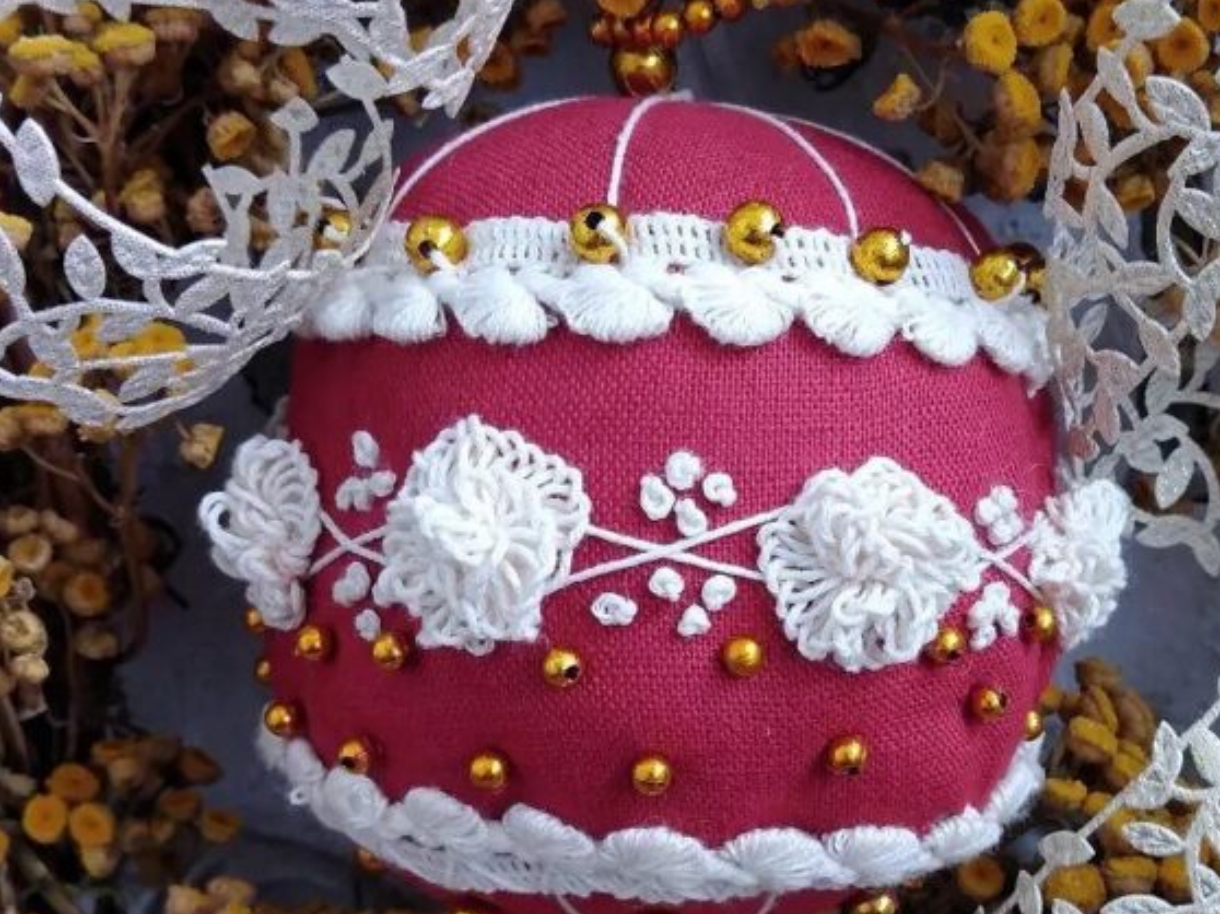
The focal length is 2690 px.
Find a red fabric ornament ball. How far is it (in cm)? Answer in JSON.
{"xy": [661, 521], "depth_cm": 25.5}
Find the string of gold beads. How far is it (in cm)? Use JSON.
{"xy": [665, 29], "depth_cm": 28.5}
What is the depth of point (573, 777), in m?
0.260
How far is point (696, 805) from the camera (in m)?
0.261
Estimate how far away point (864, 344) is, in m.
0.259
